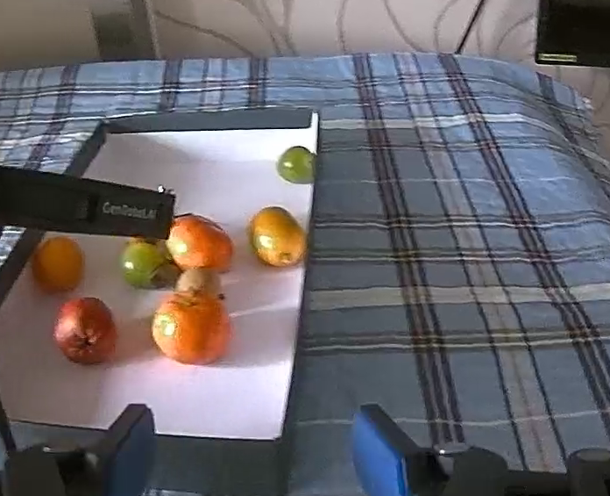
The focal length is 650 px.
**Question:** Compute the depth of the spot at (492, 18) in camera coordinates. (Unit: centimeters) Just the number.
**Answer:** 73.3

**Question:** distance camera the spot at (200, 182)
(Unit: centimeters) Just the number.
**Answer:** 47.4

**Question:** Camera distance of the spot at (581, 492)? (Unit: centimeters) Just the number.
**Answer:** 7.7

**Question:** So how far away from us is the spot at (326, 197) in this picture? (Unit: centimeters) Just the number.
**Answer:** 45.4

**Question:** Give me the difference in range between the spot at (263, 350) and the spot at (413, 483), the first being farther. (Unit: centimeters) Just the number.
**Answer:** 24.1

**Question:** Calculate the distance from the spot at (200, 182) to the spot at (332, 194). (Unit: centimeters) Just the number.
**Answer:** 9.8

